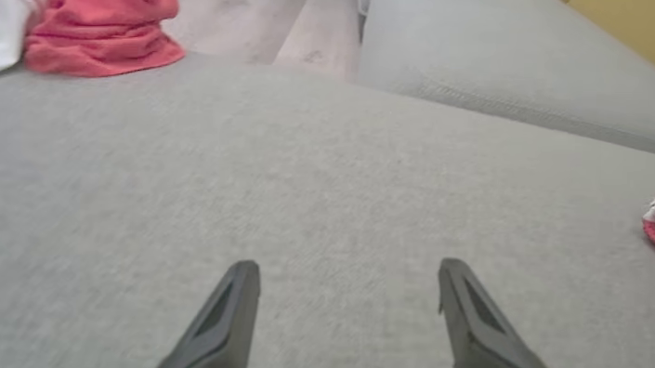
> Which is farther out, the wooden floor near (x=252, y=5) or the spot at pixel (x=333, y=313)?
wooden floor near (x=252, y=5)
> Find the distance between the long grey cushion near (x=522, y=59) and the camera. (Unit: centimeters)
65.7
> I want the one farther from the camera, the spot at pixel (x=6, y=342) or the spot at pixel (x=310, y=185).
spot at pixel (x=310, y=185)
